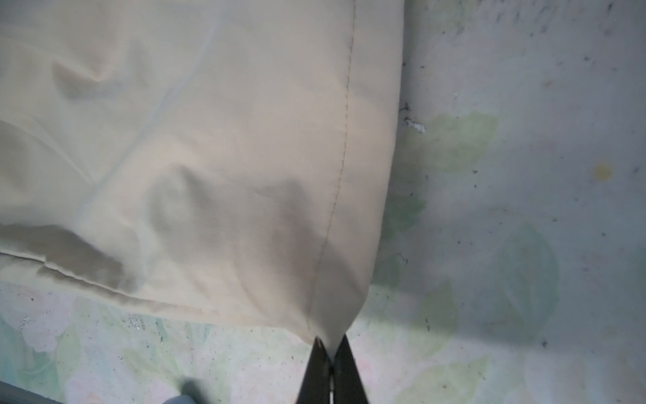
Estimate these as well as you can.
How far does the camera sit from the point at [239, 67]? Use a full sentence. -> Measured from the camera, the point at [239, 67] is 116 mm away.
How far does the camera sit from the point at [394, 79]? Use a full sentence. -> Measured from the camera, the point at [394, 79] is 108 mm away.
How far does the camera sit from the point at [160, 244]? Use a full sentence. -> Measured from the camera, the point at [160, 244] is 137 mm away.
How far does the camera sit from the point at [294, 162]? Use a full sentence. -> Measured from the camera, the point at [294, 162] is 116 mm away.
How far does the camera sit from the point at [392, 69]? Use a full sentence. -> Measured from the camera, the point at [392, 69] is 108 mm away.
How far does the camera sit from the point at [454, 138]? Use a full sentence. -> Measured from the camera, the point at [454, 138] is 111 mm away.
